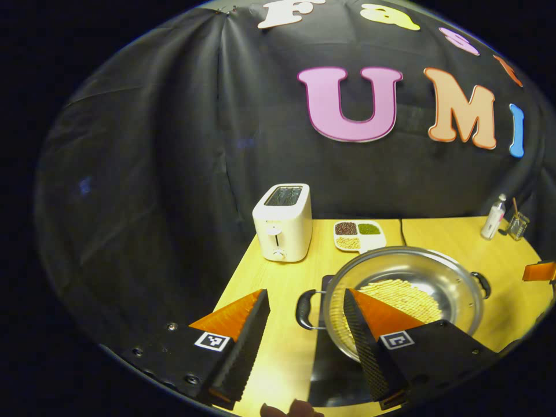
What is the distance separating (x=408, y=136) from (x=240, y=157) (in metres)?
0.57

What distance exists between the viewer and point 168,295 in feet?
1.68

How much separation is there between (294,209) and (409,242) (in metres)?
0.38

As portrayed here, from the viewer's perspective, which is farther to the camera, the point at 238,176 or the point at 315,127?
the point at 238,176

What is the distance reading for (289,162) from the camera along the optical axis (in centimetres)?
62.0

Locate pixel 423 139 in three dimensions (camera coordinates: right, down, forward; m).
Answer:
(0.444, -0.254, 0.410)

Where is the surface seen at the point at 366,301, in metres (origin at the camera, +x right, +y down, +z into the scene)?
(0.057, 0.071, 0.098)

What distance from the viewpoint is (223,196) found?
26.91 inches

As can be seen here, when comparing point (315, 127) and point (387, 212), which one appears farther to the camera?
point (387, 212)

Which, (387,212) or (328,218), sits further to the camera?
(328,218)

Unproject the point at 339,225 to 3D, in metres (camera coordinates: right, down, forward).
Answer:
(0.202, 0.064, 0.583)

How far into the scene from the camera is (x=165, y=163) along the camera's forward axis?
0.49 metres

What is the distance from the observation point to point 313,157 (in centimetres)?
58.2

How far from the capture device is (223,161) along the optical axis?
0.64 m

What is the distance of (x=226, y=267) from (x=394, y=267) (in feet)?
2.28

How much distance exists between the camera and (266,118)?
55.1 centimetres

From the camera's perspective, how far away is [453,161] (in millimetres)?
395

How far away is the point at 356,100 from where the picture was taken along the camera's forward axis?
42.7cm

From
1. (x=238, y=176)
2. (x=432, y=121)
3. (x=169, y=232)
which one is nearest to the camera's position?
(x=432, y=121)

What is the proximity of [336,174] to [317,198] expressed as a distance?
12.8 centimetres

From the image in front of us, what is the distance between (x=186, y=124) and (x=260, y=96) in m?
0.27

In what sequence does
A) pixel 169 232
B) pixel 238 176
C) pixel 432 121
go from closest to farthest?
pixel 432 121, pixel 169 232, pixel 238 176

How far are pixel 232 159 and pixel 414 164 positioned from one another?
2.070ft
